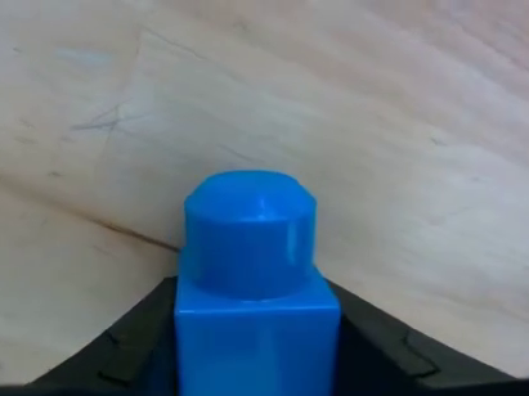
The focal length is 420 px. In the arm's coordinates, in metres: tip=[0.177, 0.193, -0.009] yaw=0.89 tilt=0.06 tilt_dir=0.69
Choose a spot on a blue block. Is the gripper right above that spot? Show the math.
Blue block: pixel (256, 304)
Spot straight below the gripper: (254, 301)
Offset right in the picture ≈ -0.004 m
Offset up in the picture ≈ 0.014 m
Picture right, in the arm's axes = (cos(yaw), sin(yaw)) = (cos(0.89), sin(0.89)) = (0.629, 0.777)
Picture up, in the arm's axes = (-sin(yaw), cos(yaw)) = (-0.777, 0.629)
Move = offset right × picture right + offset up × picture up = -0.004 × (0.629, 0.777) + 0.014 × (-0.777, 0.629) = (-0.013, 0.006) m
Target = tip + move = (0.177, 0.193) + (-0.013, 0.006) = (0.164, 0.199) m
Length of the move = √((-0.013)² + 0.006²) = 0.014 m
Lined up (within 0.02 m)? 0.014 < 0.02, so yes
